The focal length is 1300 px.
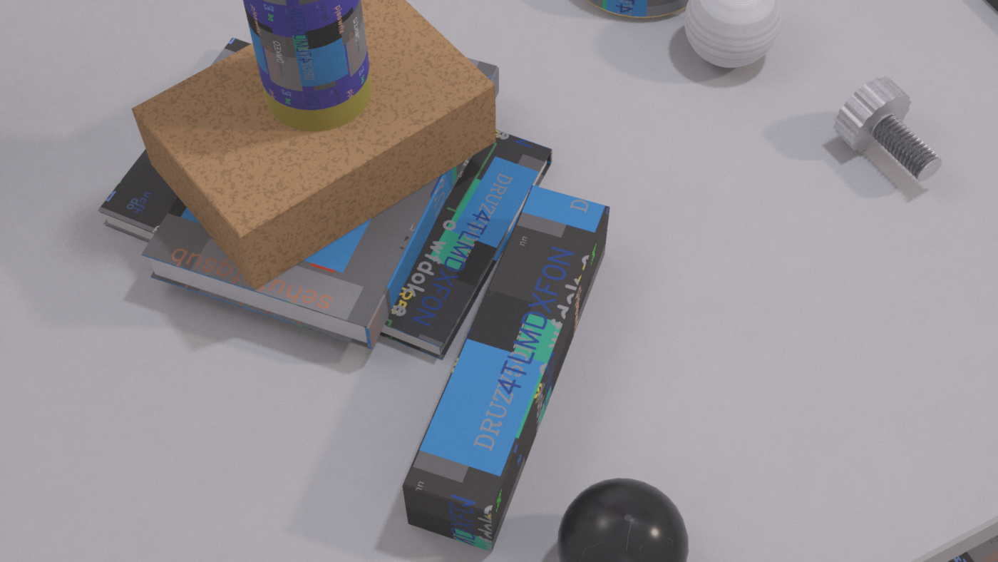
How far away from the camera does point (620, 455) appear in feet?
1.946

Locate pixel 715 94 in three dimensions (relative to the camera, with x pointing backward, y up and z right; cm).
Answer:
(-71.3, 10.2, 11.9)

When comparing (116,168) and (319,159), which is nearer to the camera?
(319,159)

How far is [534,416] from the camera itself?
0.576m

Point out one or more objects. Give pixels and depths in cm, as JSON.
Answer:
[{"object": "box", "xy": [507, 370], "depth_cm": 57.1}]

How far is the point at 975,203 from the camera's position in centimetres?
67.2

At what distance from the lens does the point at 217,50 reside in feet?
2.404

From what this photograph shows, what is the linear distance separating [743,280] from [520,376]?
5.60 inches

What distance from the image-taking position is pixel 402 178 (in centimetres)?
62.1

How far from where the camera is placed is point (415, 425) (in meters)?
0.602

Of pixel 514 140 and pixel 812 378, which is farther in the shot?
pixel 514 140

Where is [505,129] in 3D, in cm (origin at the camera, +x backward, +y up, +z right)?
(-70.0, 8.1, 0.3)

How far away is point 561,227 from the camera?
613 mm

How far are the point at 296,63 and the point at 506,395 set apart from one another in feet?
0.558

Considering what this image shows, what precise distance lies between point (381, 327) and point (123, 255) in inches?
5.66

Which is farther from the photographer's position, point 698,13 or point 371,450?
point 698,13

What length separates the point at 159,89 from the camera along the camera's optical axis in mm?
717

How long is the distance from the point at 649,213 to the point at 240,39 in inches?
10.04
